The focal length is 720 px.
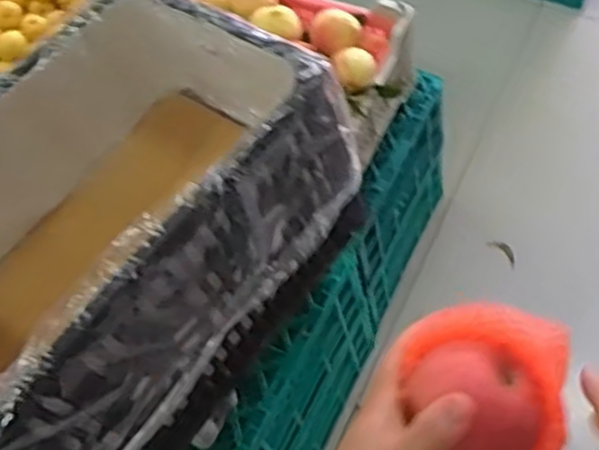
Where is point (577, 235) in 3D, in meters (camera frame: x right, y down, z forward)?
(0.613, 0.026, 1.511)

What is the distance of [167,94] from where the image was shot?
99.3 cm

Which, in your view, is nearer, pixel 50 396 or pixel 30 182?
pixel 50 396

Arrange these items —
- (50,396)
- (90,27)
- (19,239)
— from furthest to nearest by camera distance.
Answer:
(19,239) > (90,27) > (50,396)

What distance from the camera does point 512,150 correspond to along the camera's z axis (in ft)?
5.32

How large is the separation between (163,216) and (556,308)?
1.00 meters

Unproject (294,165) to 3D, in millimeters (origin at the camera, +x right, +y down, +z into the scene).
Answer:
(-3, -66, 789)

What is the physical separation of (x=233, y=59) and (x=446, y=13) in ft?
3.04

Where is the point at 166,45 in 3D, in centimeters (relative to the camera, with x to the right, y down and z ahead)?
(-16.6, -23.3, 95.3)

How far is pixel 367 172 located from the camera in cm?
120.8

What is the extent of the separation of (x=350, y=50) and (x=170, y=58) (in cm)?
30.1

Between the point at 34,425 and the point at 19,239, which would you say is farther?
the point at 19,239

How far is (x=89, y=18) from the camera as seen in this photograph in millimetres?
893

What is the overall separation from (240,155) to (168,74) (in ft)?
1.02

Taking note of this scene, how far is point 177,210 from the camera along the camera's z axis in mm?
704

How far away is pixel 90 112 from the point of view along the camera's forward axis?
0.96 m

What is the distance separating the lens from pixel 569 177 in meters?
1.57

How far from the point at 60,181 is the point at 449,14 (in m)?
1.11

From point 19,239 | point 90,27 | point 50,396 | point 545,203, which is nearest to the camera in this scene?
point 50,396

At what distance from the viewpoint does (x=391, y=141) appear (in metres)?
1.23

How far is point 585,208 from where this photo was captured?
60.31 inches

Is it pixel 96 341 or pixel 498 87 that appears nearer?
pixel 96 341

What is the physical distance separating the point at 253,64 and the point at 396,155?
363 mm
